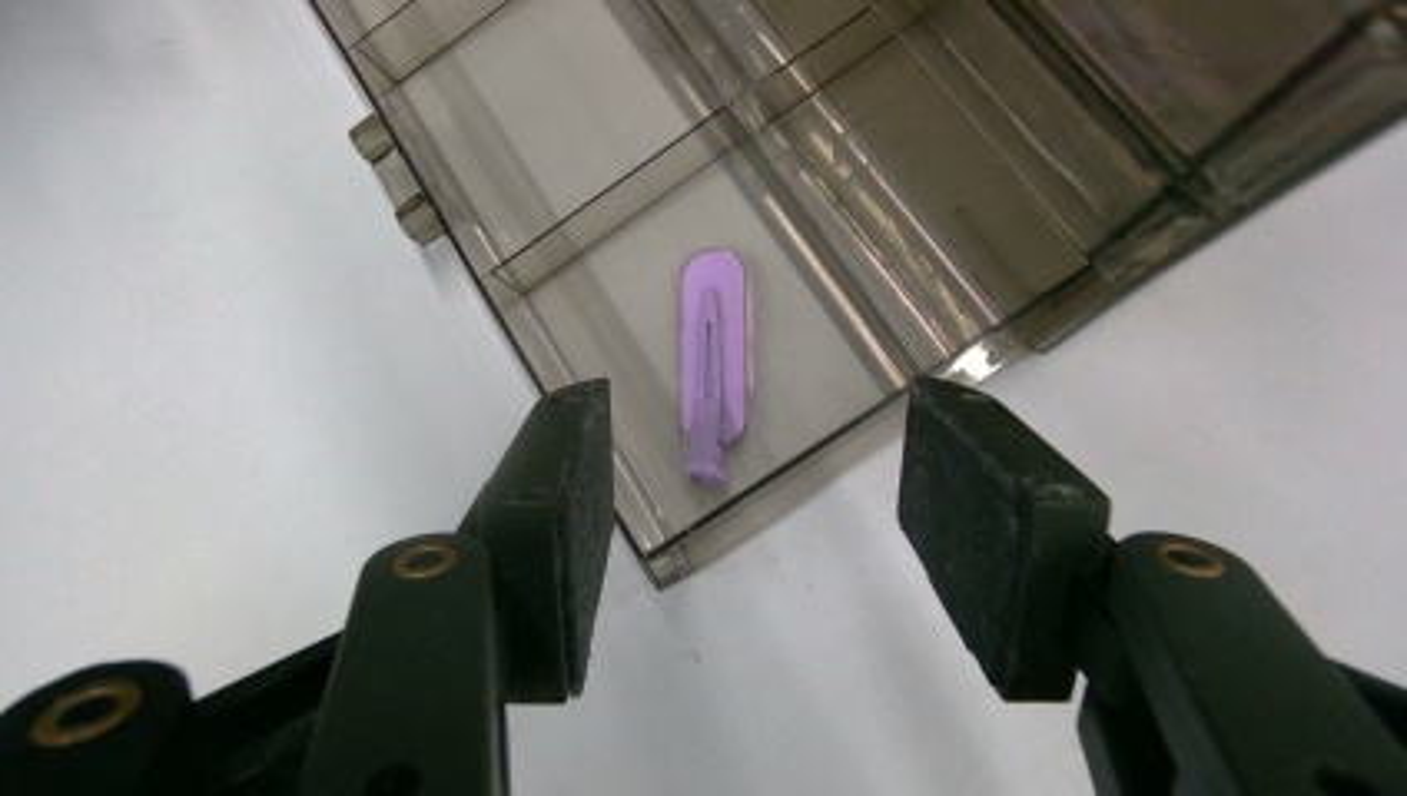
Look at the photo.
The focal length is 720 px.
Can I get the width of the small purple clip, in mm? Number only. 16
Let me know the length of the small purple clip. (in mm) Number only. 54
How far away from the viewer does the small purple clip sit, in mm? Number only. 164
